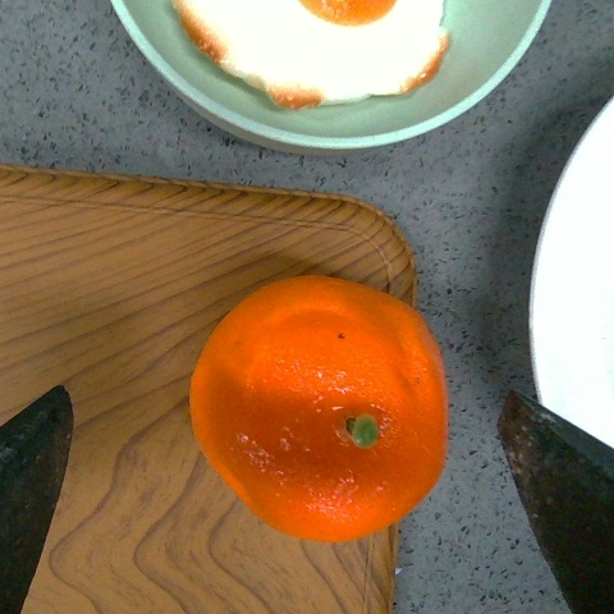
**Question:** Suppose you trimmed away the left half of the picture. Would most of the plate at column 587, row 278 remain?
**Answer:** yes

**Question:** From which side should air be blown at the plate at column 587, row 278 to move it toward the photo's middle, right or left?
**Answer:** right

